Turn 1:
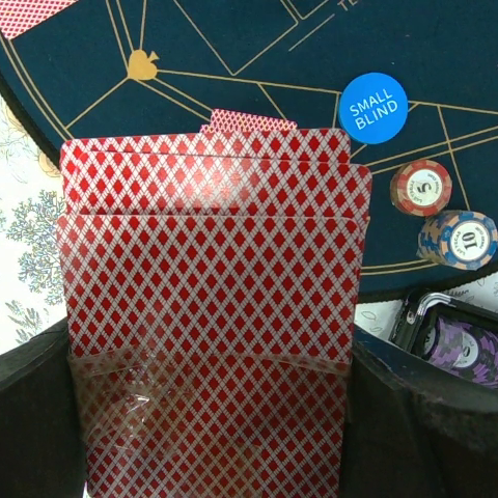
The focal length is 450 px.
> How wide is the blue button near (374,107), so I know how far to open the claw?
0.050 m
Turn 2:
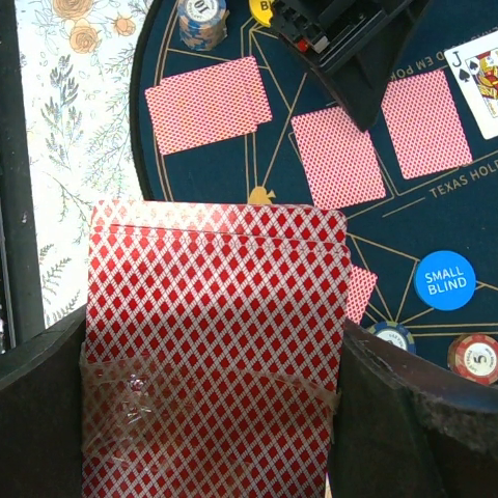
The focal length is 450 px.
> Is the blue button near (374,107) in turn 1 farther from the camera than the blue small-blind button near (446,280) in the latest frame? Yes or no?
No
